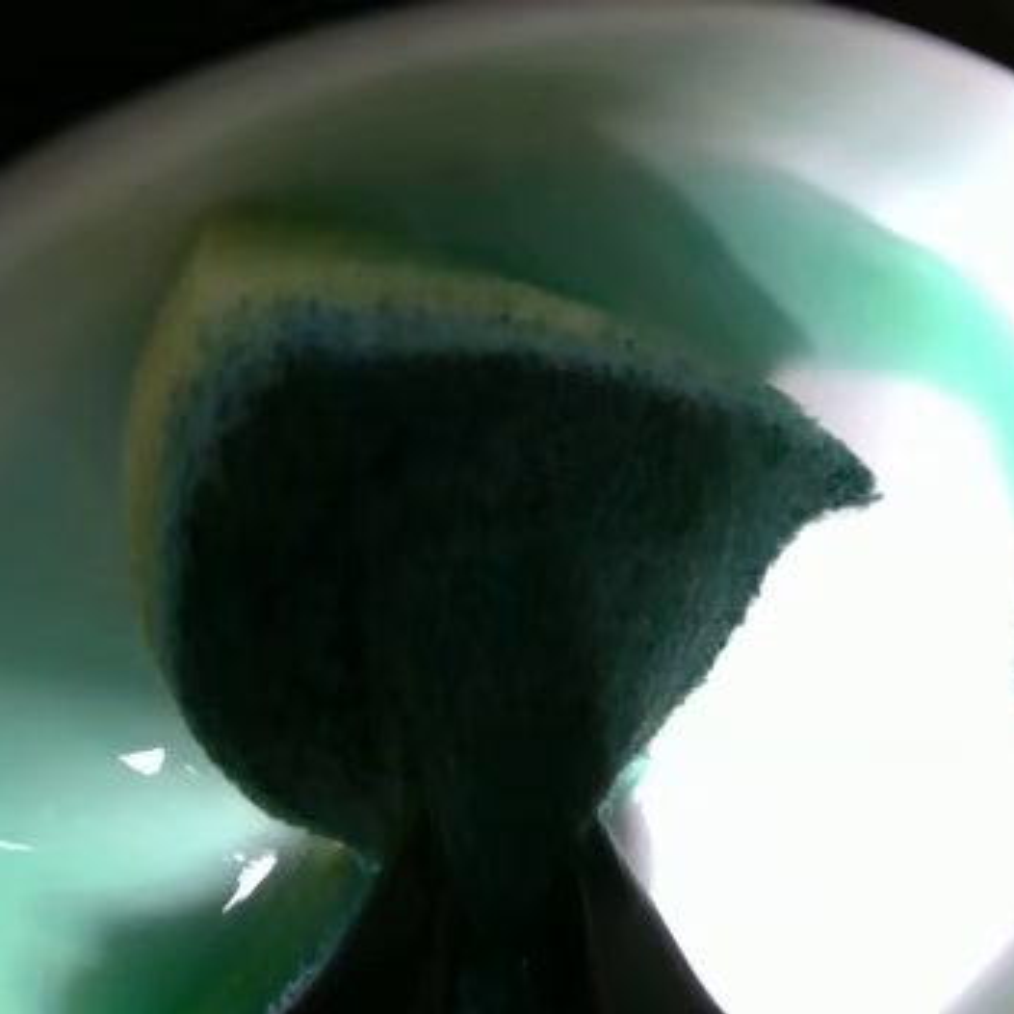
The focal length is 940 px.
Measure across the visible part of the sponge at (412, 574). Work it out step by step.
Physical size ≈ 6.1 cm
Opposite edges: (272, 812), (571, 304)
Size in pixels = √((571 − 272)² + (812 − 304)²) = 589 px
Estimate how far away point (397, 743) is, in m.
0.087
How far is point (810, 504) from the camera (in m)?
0.108
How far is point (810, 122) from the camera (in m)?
0.091
